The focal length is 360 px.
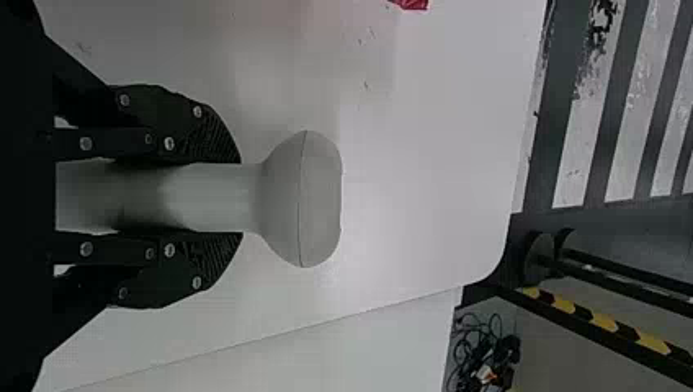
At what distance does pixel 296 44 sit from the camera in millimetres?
218

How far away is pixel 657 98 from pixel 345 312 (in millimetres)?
3413

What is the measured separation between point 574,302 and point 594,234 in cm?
85.8

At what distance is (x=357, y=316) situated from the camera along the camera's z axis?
343 millimetres

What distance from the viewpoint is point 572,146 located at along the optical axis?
6.711ft

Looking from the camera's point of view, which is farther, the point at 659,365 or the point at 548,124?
the point at 548,124

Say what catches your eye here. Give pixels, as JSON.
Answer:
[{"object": "scanner", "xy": [301, 201]}]

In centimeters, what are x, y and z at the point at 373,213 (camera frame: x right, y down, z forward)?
(1.7, 1.5, 28.1)

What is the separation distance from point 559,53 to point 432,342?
1862mm

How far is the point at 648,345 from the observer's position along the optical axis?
1.569 metres

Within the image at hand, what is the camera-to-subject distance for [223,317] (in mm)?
227

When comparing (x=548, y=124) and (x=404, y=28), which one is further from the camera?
(x=548, y=124)

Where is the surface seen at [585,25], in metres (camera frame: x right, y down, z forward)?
(1.237, -0.897, 1.861)

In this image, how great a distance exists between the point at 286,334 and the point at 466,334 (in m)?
1.713

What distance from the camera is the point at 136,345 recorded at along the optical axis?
0.658 ft

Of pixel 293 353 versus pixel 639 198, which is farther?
pixel 639 198

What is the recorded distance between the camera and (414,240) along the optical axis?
315 mm

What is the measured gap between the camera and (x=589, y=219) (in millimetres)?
2393
